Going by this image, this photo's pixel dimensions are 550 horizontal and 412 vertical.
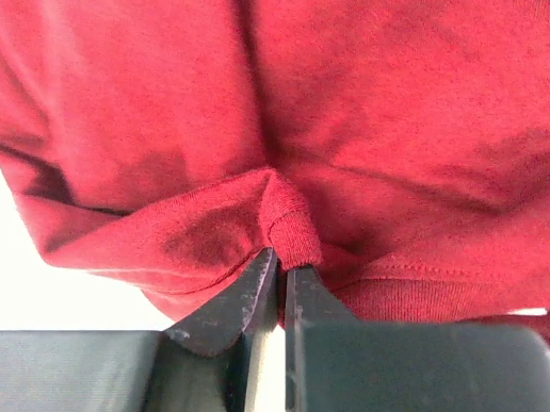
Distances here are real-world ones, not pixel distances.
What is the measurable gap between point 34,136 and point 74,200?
31 mm

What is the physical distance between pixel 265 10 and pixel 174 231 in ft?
0.280

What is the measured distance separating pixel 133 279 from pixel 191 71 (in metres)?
0.089

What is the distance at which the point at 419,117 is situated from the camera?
141mm

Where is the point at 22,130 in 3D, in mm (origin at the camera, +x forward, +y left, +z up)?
(181, 107, 32)

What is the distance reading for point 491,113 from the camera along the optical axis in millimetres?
134

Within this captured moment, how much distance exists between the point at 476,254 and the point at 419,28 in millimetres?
79

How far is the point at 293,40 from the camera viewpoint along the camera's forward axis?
13.9cm

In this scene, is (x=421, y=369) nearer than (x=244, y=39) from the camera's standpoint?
Yes

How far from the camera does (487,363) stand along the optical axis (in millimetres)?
32

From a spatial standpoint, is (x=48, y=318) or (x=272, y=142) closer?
(x=272, y=142)

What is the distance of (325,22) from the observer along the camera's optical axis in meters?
0.135

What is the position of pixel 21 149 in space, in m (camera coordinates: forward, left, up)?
(0.186, 0.110, 0.024)

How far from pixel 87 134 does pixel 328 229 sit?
102 millimetres

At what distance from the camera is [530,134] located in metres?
0.135

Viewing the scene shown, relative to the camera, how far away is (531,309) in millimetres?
145

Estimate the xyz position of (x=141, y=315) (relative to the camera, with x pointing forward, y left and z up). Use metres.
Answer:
(0.223, 0.070, -0.058)

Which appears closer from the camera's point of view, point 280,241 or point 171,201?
point 280,241

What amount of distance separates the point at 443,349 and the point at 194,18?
13.6 cm

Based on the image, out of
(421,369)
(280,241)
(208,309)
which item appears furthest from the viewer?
(280,241)

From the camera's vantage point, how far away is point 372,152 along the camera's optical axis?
150 mm

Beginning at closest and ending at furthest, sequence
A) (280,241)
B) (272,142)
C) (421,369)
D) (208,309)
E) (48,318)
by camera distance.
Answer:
1. (421,369)
2. (208,309)
3. (280,241)
4. (272,142)
5. (48,318)

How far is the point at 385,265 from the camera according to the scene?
149 millimetres
